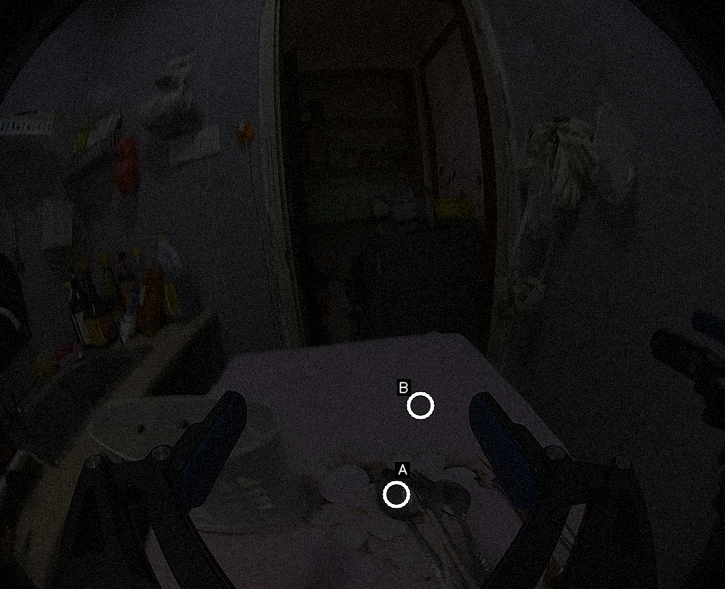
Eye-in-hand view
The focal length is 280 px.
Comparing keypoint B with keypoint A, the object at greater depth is keypoint B.
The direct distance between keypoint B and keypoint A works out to 16.1cm.
